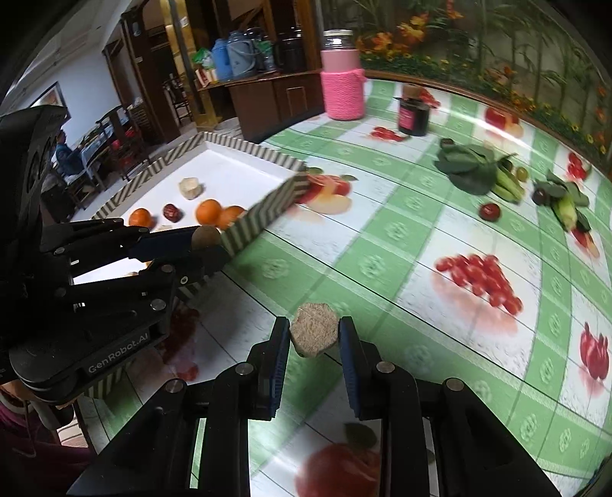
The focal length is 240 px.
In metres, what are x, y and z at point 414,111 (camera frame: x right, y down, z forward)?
(0.165, -0.247, 0.298)

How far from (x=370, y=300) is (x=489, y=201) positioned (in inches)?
8.32

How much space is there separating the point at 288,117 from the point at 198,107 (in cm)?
110.0

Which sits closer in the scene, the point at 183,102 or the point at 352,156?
the point at 352,156

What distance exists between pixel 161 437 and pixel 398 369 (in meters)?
0.082

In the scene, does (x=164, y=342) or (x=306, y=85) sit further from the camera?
(x=306, y=85)

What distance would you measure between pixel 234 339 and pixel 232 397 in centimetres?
10.7

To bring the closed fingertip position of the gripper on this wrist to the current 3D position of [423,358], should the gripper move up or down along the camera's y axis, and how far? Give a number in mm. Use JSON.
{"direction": "down", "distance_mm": 30}

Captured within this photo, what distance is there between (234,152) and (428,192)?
26.2 cm

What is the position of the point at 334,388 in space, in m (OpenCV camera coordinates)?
(0.014, 0.081, 0.137)

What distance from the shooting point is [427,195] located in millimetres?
237

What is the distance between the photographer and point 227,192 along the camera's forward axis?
0.265m

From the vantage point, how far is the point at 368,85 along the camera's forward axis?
17.19 inches

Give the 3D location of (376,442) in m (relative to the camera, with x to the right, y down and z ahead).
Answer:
(0.040, 0.111, 0.111)

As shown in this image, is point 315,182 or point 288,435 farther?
point 315,182

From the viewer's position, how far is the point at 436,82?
744 mm

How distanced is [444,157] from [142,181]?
0.446m

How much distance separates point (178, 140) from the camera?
2.668m

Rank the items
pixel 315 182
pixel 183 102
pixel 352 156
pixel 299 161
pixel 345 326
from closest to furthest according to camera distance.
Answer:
pixel 345 326
pixel 299 161
pixel 315 182
pixel 352 156
pixel 183 102

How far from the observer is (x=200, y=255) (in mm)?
130

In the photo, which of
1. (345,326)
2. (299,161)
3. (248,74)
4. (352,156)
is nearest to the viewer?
(345,326)

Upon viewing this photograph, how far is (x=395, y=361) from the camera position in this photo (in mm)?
144

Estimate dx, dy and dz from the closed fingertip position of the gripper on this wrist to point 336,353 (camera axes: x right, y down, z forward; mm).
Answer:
(15, 25, 22)

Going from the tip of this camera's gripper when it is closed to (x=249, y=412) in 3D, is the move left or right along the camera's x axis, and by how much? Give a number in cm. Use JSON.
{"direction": "left", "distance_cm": 2.2}

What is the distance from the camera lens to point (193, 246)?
0.144 metres

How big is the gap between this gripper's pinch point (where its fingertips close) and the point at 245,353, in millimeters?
63

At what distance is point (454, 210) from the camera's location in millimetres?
220
